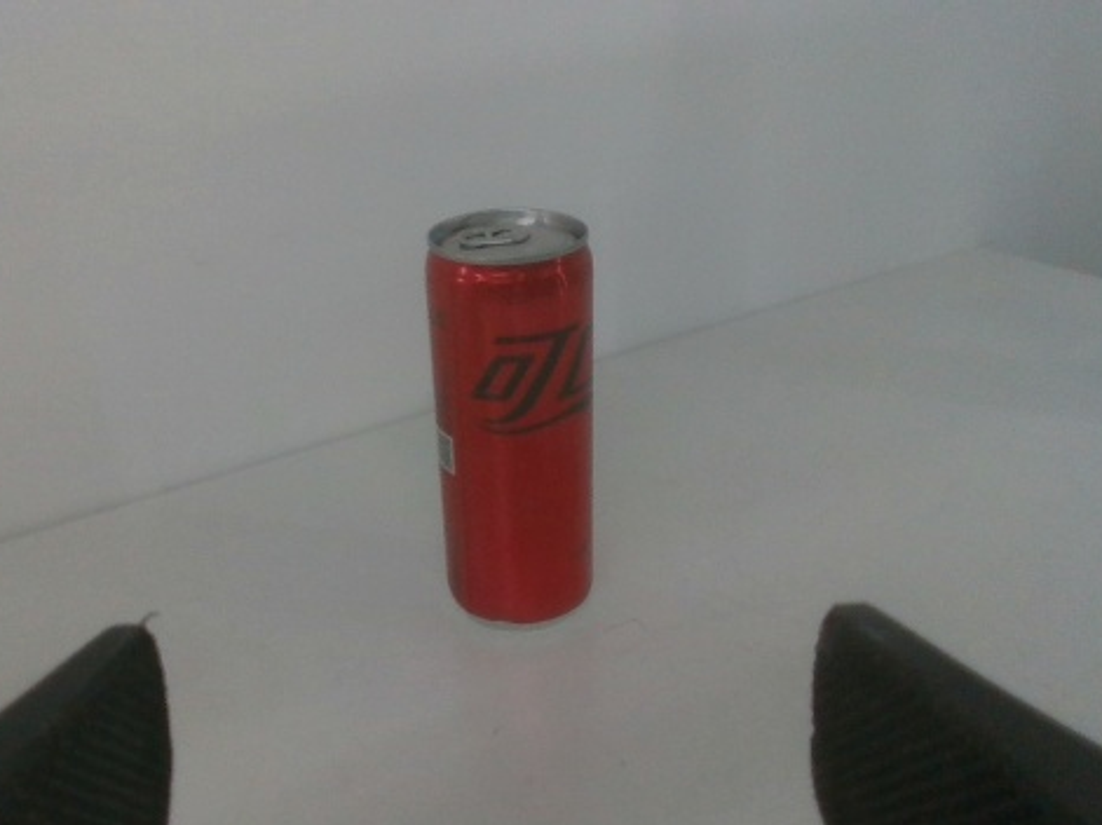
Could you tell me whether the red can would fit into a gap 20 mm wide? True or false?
false

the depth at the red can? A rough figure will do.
323 mm

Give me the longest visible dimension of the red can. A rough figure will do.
148 mm

